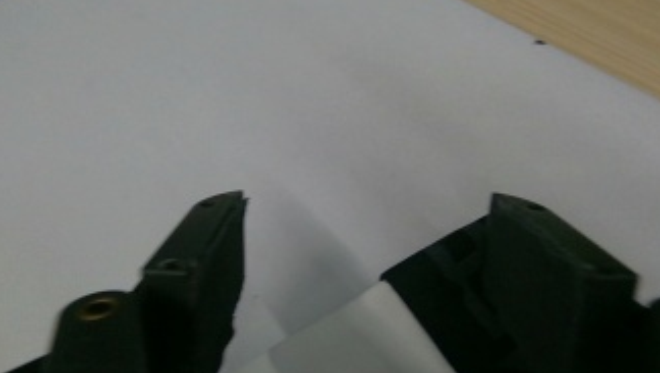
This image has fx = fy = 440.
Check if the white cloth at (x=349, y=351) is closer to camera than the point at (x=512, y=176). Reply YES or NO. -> YES
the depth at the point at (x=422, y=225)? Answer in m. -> 0.124 m
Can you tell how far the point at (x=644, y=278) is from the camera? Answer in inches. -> 4.3 in
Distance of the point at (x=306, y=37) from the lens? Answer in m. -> 0.169 m
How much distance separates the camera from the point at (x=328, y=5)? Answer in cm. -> 17.8 cm
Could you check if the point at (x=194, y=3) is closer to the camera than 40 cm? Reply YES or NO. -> YES
